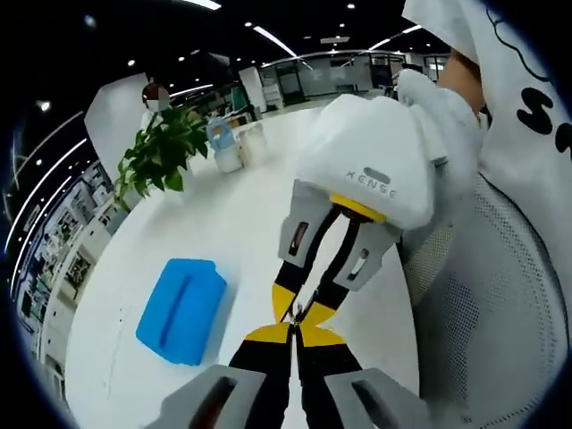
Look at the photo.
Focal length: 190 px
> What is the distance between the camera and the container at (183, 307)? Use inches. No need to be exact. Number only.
11
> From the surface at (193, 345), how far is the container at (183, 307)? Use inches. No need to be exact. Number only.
4
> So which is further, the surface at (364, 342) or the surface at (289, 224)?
surface at (364, 342)
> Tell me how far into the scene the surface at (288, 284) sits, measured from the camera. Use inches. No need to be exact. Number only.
6
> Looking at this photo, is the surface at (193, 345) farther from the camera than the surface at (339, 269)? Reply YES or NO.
YES.
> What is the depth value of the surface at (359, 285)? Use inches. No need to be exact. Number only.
5
